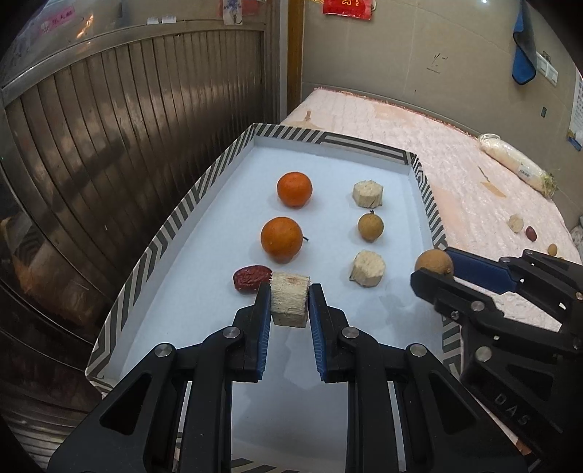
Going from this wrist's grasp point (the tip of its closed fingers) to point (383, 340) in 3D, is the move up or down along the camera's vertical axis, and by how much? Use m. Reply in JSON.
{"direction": "down", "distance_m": 0.038}

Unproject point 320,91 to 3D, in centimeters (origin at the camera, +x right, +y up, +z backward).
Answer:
(9.2, 41.2, -53.3)

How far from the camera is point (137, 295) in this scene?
129 mm

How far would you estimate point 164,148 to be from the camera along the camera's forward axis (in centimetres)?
28.8

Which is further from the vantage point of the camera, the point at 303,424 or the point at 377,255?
the point at 377,255

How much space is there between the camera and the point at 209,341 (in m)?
0.072

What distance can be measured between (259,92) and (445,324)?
64.4cm

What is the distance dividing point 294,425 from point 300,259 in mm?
125

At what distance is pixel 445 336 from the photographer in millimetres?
128

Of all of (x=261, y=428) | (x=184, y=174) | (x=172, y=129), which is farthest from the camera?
(x=184, y=174)

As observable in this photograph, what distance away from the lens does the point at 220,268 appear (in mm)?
171

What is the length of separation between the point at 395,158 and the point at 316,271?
0.634ft

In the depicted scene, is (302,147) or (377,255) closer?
(377,255)

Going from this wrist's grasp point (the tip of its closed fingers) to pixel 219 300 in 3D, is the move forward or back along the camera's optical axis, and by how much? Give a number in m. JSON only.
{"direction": "forward", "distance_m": 0.023}

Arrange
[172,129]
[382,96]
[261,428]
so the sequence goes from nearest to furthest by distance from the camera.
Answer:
[261,428]
[172,129]
[382,96]

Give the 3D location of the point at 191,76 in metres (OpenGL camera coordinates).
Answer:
(-0.161, 0.267, -0.275)

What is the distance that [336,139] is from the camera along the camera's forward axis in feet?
0.859

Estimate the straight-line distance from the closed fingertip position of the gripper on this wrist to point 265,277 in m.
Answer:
0.028

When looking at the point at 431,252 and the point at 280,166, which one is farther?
the point at 280,166

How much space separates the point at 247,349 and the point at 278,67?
0.747 metres

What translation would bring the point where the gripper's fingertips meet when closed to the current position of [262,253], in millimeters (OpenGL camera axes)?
(-21, 22, -51)

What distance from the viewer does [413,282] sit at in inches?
4.51

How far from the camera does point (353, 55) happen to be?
0.549 metres

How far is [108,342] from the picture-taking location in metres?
0.099

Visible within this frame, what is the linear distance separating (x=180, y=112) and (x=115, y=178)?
155 mm

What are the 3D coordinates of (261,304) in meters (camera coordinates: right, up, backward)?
(-0.012, -0.030, -0.098)

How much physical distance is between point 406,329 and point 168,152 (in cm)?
37.8
